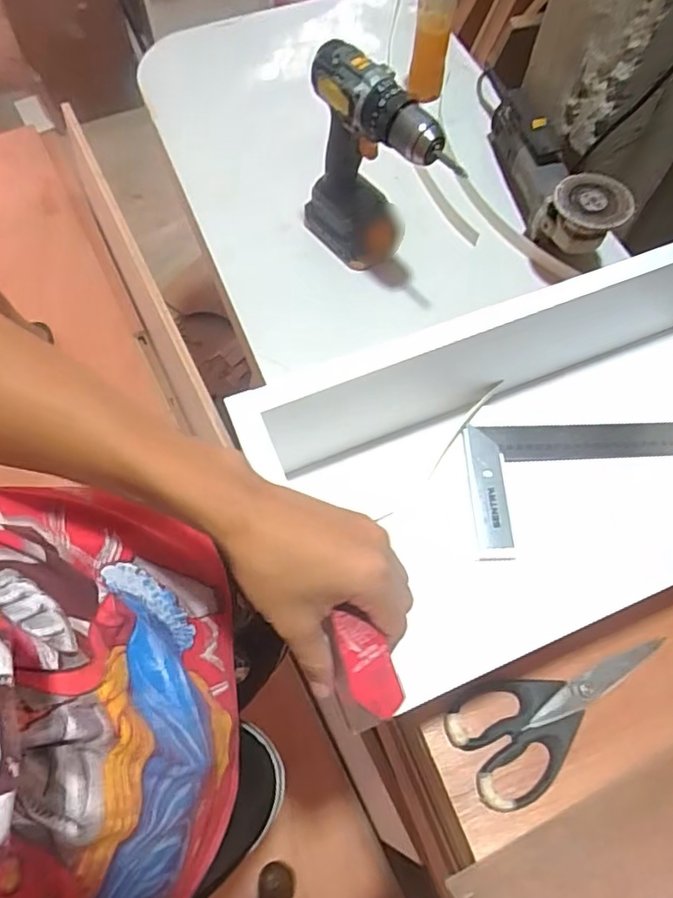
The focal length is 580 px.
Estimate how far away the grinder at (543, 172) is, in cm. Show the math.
Edges: (490, 115), (621, 228)
Actual size across the line of sight ≈ 22.5 cm
Apparent size = √((621 - 490)² + (228 - 115)²) = 173 px
Distance from the camera = focal length · actual size / apparent size = 580 · 22.5 / 173 = 75.4 cm
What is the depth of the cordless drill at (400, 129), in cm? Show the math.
Edges: (357, 48), (359, 272)
Actual size across the line of sight ≈ 24.8 cm
Apparent size = √((359 - 357)² + (272 - 48)²) = 224 px
Distance from the camera = focal length · actual size / apparent size = 580 · 24.8 / 224 = 64.2 cm
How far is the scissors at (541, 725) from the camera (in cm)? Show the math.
Edges: (490, 809), (661, 639)
Actual size across the line of sight ≈ 21.0 cm
Apparent size = √((661 - 490)² + (809 - 639)²) = 241 px
Distance from the camera = focal length · actual size / apparent size = 580 · 21.0 / 241 = 50.5 cm
